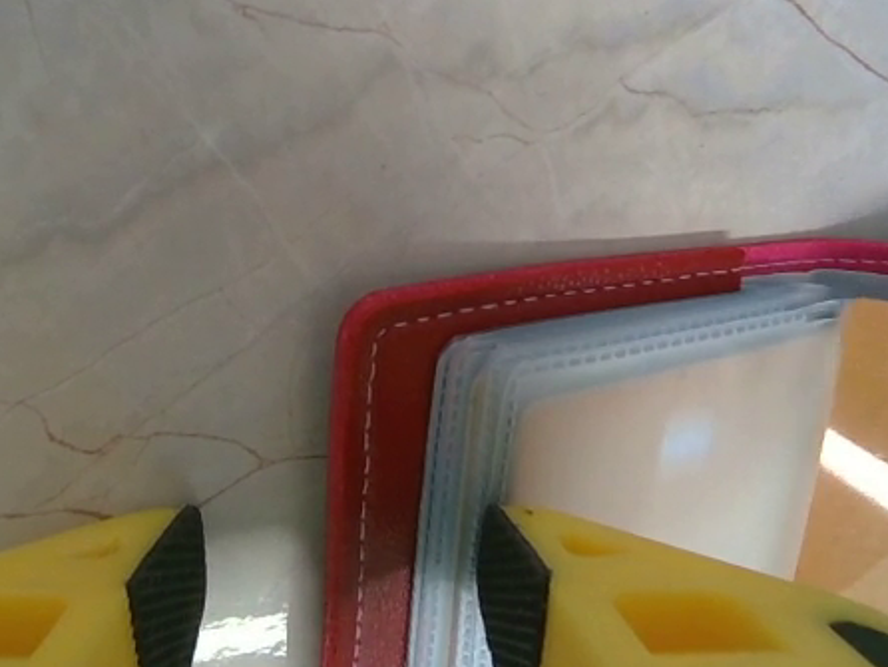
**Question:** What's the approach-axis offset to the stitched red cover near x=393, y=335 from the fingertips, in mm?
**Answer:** Approximately 7 mm.

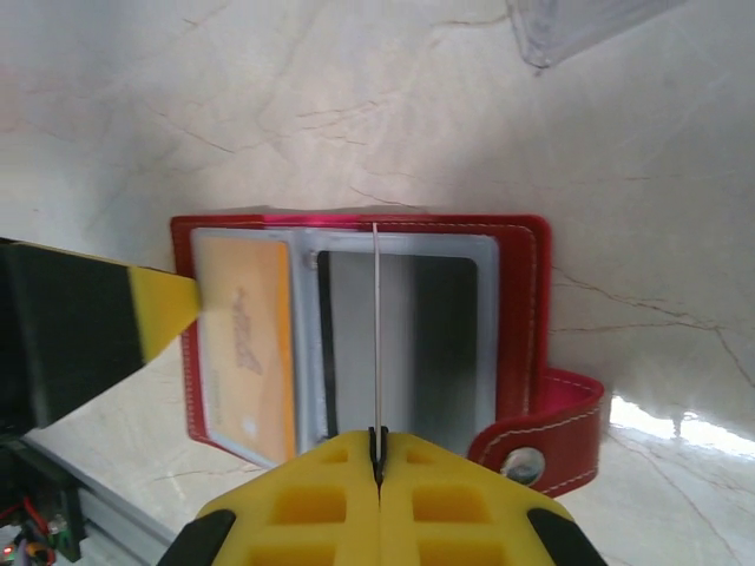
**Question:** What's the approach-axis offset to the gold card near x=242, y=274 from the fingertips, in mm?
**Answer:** Approximately 89 mm.

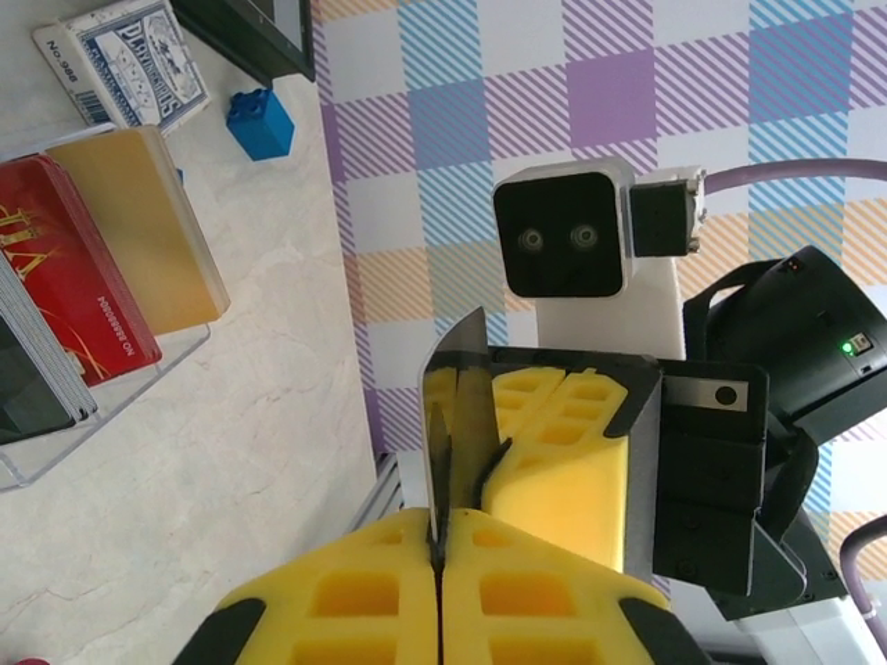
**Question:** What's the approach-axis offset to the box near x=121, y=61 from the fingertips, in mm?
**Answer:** Approximately 245 mm.

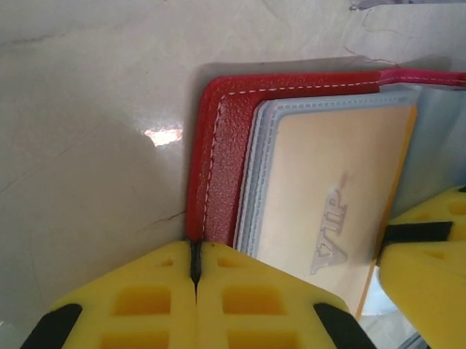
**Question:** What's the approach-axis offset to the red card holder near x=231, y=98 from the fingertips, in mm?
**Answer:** Approximately 8 mm.

